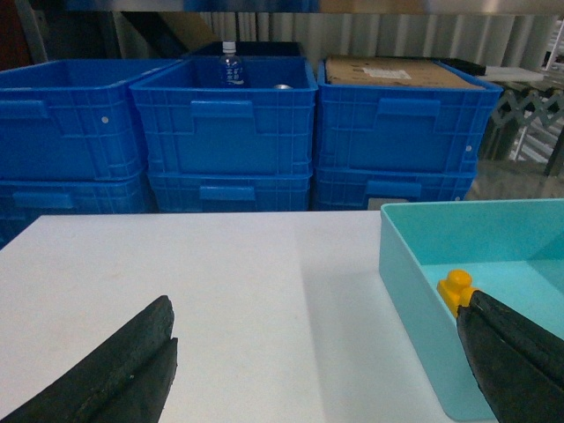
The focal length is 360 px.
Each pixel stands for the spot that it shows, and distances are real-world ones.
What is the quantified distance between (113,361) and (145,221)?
58.5 cm

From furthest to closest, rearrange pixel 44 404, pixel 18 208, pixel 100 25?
pixel 100 25
pixel 18 208
pixel 44 404

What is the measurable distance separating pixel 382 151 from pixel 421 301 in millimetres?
392

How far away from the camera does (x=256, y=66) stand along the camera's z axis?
94.2 cm

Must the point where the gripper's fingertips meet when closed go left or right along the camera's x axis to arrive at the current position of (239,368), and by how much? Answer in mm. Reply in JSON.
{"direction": "left", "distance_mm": 65}

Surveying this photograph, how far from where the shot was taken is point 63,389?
2.74 inches

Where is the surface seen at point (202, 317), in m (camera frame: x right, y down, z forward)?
(-0.110, 0.113, 0.429)

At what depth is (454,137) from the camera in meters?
0.655

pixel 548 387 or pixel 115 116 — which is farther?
pixel 115 116

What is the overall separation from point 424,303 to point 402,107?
0.394 metres

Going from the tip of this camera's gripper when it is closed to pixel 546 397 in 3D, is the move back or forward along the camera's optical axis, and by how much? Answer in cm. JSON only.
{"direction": "back", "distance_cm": 3.1}

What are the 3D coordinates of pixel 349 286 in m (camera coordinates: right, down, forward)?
(0.075, 0.085, 0.479)

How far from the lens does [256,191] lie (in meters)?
0.678

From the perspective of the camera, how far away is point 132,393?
0.270 ft

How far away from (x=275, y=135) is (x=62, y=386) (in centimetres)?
58.4

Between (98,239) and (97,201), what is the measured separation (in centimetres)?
10.5

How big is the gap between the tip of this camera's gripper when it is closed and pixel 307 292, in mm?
376

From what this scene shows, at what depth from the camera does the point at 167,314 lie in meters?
0.099

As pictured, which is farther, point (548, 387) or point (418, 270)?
point (418, 270)

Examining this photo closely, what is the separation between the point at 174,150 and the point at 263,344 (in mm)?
401

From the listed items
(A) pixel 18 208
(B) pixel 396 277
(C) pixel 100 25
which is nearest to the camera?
(B) pixel 396 277

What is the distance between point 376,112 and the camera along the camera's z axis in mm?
635

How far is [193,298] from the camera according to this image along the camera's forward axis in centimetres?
45.9

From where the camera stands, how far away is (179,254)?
0.541 metres

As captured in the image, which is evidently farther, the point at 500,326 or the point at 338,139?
the point at 338,139

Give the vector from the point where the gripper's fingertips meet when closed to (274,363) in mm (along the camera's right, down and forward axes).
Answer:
(-29, 124, 272)

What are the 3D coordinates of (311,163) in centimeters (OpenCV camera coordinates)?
(3.5, -11.6, 69.2)
